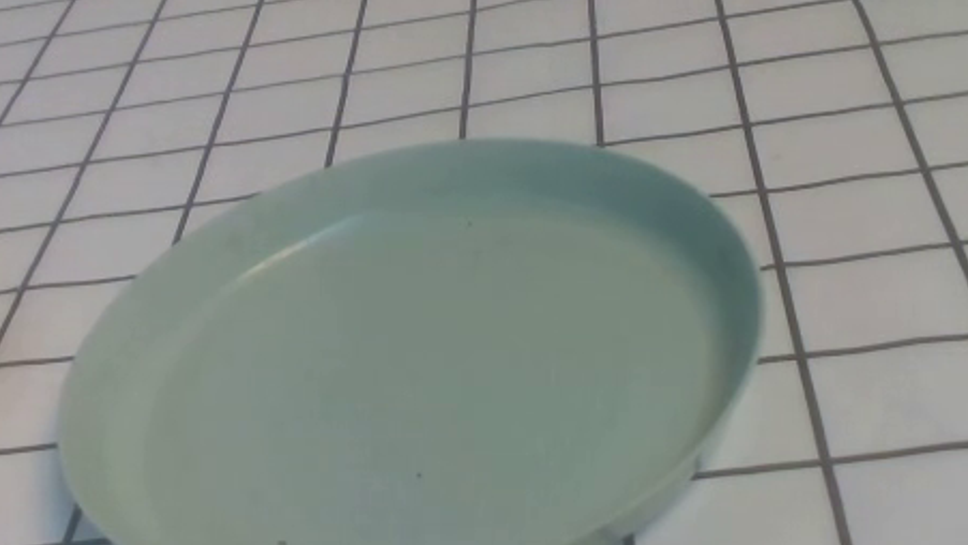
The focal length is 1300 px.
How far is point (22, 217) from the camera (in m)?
0.511
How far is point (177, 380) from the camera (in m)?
0.395
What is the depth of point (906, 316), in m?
0.378
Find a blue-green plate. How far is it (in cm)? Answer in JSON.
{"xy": [428, 372], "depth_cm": 38.4}
